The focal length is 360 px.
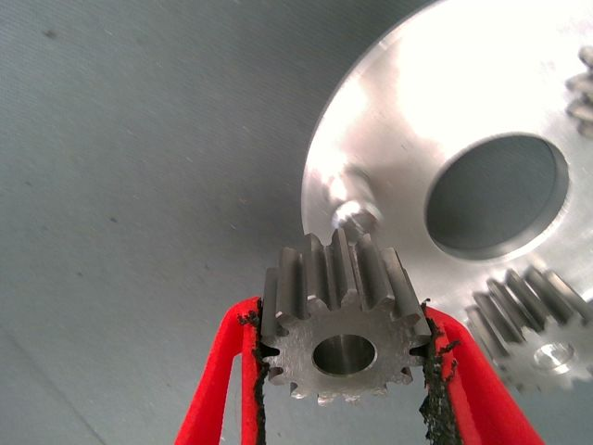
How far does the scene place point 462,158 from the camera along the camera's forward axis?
129 mm

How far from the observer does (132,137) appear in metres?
0.126

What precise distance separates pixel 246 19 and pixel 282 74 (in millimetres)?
19

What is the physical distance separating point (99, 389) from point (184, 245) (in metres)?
0.112

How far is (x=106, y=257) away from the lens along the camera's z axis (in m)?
0.151

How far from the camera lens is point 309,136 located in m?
0.126

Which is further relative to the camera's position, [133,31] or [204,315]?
[204,315]

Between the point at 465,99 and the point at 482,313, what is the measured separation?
8.6 cm

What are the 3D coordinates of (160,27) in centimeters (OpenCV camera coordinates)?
(-4.3, -6.1, 10.9)

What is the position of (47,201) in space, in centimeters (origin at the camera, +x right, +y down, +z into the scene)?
(-9.8, -1.0, 13.8)

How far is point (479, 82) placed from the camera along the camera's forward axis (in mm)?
111

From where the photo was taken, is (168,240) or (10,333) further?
(10,333)

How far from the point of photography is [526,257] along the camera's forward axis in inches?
5.67

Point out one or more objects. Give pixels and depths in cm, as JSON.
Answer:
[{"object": "bare steel pin", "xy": [354, 220], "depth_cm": 12.5}, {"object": "smaller gear", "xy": [342, 346], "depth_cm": 9.2}]

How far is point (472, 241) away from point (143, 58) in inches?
5.44

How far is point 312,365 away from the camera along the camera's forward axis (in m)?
0.085

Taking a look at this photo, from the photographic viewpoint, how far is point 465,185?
13.5cm

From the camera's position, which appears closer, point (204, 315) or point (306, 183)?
point (306, 183)
